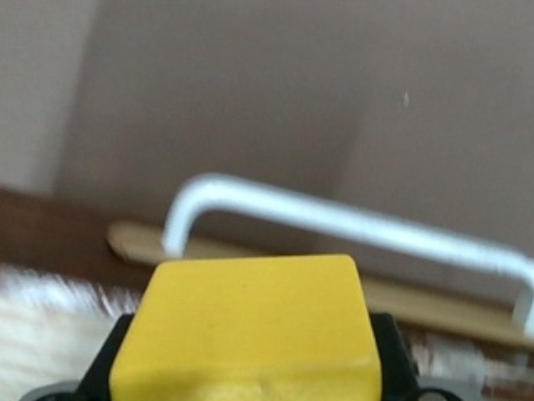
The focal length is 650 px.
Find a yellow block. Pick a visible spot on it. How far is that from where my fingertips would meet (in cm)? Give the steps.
Where the fingertips would meet: at (257, 343), depth ≈ 16.4 cm
Yellow block: at (246, 376), depth ≈ 11.7 cm
Forward = object depth − fingertip depth = 11.7 − 16.4 = -4.7 cm
Right of the fingertips ≈ 0.1 cm
Down from the fingertips ≈ -1.1 cm
Distance = √(forward² + right² + down²) = √((-4.7)² + 0.1² + (-1.1)²) = 4.8 cm
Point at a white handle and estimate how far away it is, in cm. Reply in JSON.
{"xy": [207, 192], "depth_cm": 24.9}
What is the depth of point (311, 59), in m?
0.391
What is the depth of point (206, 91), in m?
0.388
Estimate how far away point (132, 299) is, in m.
0.215
